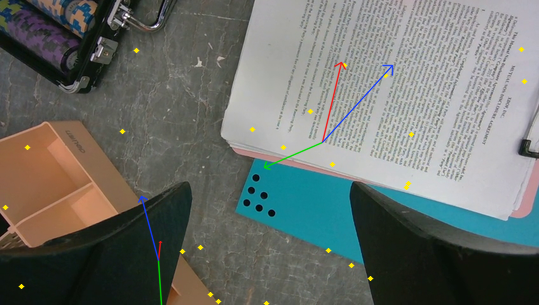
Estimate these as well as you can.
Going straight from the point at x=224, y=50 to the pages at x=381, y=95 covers 6.8in.
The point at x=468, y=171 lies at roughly 10.7in from the camera.
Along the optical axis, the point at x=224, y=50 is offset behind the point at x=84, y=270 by 9.3in.
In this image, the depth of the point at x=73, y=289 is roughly 2.4in.
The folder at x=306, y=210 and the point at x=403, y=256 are 8.3in apart.
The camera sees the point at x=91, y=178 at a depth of 11.8in.
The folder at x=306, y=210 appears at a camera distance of 11.7in.
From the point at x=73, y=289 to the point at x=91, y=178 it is 11.2in.
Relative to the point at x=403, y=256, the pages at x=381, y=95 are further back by 7.3in.
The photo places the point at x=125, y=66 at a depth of 12.5in.
